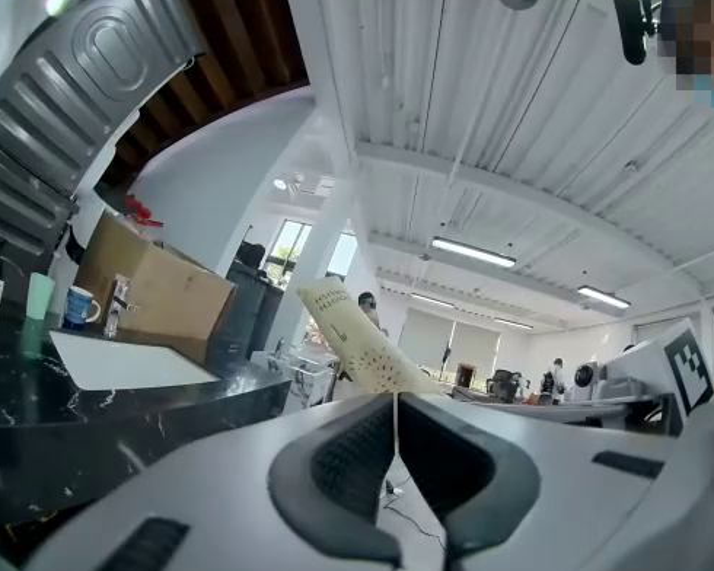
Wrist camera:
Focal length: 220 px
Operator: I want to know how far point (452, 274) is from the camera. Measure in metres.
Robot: 3.83 metres
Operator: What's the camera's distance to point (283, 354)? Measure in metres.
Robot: 1.61 metres
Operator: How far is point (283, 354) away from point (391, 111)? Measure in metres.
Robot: 2.18 metres
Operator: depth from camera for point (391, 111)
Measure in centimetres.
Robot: 159 centimetres
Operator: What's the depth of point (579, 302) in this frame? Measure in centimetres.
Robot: 277 centimetres
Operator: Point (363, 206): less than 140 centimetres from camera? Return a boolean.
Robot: false
